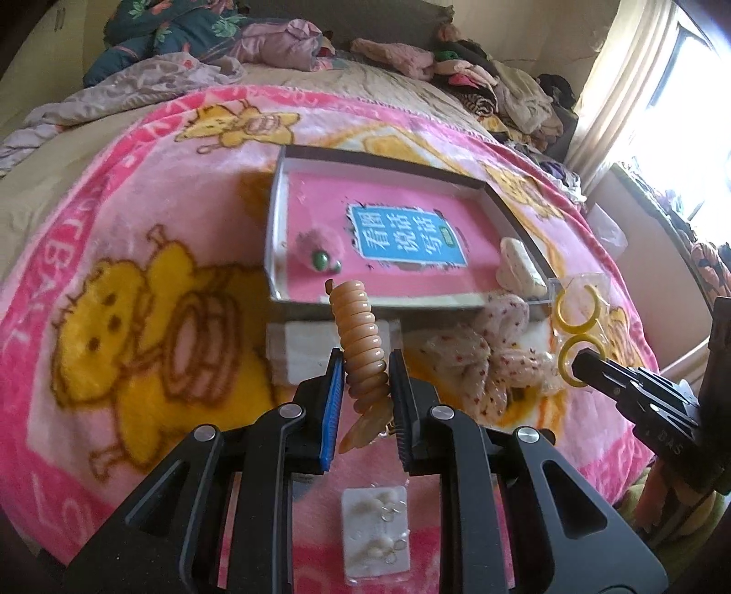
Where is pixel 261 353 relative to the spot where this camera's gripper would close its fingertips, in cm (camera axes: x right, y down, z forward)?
(-7.0, 0.7, 4.8)

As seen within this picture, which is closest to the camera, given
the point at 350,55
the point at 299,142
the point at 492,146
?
the point at 299,142

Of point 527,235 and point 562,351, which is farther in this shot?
point 527,235

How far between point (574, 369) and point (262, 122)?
0.520 metres

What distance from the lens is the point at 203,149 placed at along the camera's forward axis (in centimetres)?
30.5

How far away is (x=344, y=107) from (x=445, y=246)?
0.446 m

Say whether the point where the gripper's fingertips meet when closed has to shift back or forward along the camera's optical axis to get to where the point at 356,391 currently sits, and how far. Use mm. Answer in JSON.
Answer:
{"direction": "back", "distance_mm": 23}

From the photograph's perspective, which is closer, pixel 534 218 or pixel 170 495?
pixel 170 495

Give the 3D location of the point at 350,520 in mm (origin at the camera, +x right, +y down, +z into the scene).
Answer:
(-9, 134, 126)

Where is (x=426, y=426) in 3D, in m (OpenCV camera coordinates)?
(0.018, 0.040, 0.076)

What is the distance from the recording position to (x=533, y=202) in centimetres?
50.8

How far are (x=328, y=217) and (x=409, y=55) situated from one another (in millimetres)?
1502

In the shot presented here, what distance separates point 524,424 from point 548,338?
111mm

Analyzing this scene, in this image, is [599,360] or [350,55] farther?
[350,55]

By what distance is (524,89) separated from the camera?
1189 mm

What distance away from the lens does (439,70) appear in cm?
124.5

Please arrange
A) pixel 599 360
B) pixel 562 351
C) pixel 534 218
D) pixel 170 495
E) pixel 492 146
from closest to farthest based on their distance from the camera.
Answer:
pixel 170 495, pixel 599 360, pixel 562 351, pixel 534 218, pixel 492 146

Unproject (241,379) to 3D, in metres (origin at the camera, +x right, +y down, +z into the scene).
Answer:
(-0.080, 0.056, 0.163)

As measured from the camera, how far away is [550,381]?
0.213 meters

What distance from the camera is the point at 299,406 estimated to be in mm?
81

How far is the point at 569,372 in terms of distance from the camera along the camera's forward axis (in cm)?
15.5

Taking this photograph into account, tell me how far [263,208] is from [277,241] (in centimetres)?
5.2

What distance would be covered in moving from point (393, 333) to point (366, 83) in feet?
3.382

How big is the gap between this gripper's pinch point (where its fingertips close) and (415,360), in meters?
0.087

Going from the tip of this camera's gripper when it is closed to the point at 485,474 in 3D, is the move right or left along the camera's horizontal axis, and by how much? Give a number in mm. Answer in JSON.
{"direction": "right", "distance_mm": 30}

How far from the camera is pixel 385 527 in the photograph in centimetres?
12.5

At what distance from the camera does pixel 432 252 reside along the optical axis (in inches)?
11.33
